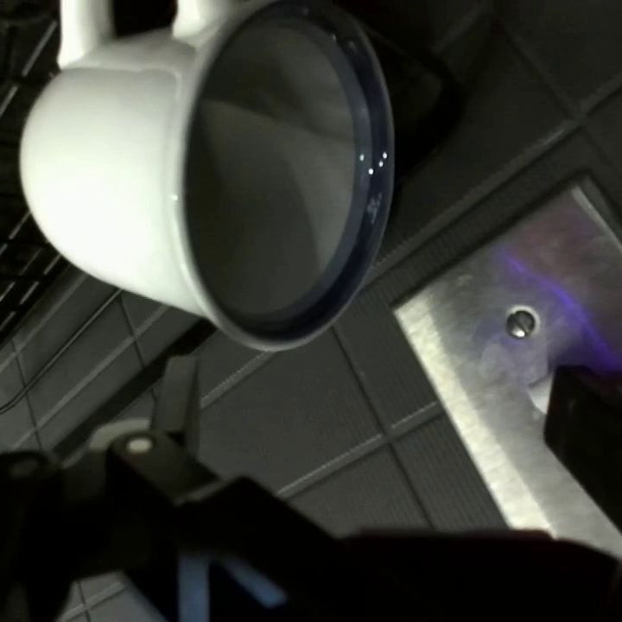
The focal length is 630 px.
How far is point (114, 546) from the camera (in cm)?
11.4
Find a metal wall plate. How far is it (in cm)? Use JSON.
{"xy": [463, 336], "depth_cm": 18.6}
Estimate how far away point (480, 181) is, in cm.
18.7
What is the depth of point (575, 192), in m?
0.168
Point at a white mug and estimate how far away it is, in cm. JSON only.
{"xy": [110, 174], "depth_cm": 15.6}
